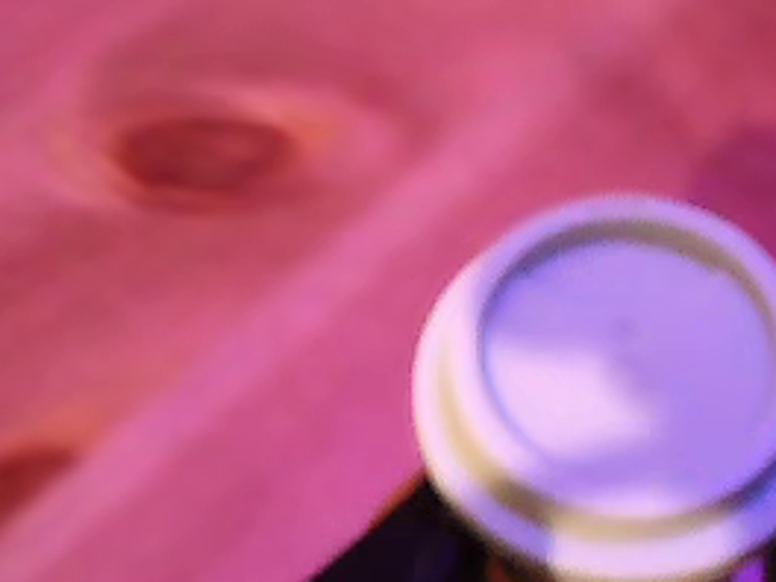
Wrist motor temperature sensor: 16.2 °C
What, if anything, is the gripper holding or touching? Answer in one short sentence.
No gripper fingers can be clearly made out, so it can't be told whether anything is being held or touched.
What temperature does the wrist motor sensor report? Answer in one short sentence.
The wrist motor sensor reports 16.2 °C.
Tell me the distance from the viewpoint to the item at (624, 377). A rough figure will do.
Its depth is about 11 centimeters.
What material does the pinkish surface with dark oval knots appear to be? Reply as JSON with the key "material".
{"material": "wood"}
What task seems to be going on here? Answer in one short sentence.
The task isn't clear from this photo, which just shows a pale round object close to the camera.
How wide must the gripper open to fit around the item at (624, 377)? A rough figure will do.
3 centimeters or so.
